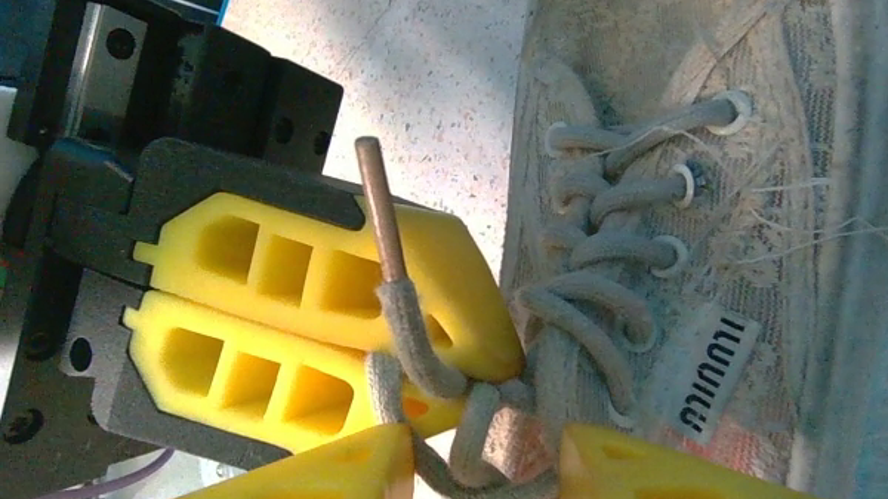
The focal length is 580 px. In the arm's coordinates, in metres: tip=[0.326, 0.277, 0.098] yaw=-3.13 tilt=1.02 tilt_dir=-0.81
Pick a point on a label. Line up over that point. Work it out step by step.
Label: pixel (721, 372)
Where the gripper would land: (619, 432)
Gap right in the picture ≈ 0.019 m
Gap up in the picture ≈ 0.012 m
Picture right, in the arm's axes = (cos(yaw), sin(yaw)) = (cos(-3.13), sin(-3.13)) = (-1.000, -0.012)
Picture up, in the arm's axes = (-sin(yaw), cos(yaw)) = (0.012, -1.000)
Move = gap right * picture right + gap up * picture up = 0.019 * (-1.000, -0.012) + 0.012 * (0.012, -1.000) = (-0.019, -0.012) m
Target = tip + move = (0.326, 0.277) + (-0.019, -0.012) = (0.307, 0.265) m
Distance to move = sqrt((-0.019)^2 + (-0.012)^2) = 0.022 m
Lined up before moving (within 0.02 m)? 0.022 >= 0.02, so no
